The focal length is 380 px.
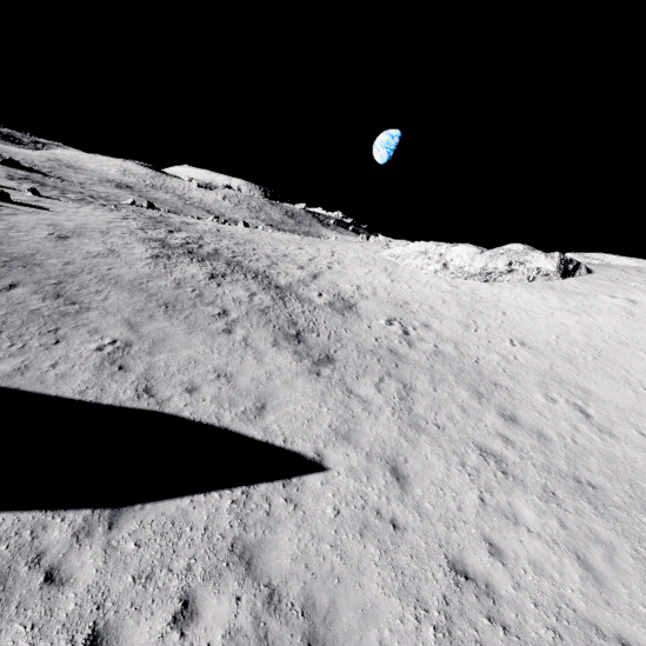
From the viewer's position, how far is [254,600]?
573 centimetres

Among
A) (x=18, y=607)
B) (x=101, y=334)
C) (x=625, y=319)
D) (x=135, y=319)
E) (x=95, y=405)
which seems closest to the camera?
(x=18, y=607)

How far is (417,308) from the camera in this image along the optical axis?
69.0 ft

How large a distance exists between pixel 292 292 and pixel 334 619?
52.9 feet

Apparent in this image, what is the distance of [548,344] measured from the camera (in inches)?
690

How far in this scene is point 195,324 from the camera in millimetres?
14141

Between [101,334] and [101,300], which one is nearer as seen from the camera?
[101,334]

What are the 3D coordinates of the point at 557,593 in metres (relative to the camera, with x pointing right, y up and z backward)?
(4.36, -5.04, -6.72)

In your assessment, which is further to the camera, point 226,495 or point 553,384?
point 553,384

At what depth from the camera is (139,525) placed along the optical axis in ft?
21.6

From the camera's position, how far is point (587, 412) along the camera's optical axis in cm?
1265

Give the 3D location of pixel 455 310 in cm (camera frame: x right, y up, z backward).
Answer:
(771, 73, -2151)

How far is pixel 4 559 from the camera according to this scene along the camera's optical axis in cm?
564

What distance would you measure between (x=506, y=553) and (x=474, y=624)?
1.86 m

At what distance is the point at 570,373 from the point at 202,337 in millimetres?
14597

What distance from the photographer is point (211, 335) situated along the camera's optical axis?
13.6m

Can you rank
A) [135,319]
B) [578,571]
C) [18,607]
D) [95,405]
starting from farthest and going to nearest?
[135,319], [95,405], [578,571], [18,607]

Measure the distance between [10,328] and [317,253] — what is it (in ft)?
84.6

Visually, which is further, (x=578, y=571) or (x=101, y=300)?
(x=101, y=300)

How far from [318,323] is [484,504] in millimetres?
10171

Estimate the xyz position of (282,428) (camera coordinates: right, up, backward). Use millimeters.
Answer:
(-1026, -2761, -9754)

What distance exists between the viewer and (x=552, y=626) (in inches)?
242

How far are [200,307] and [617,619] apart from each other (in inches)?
594
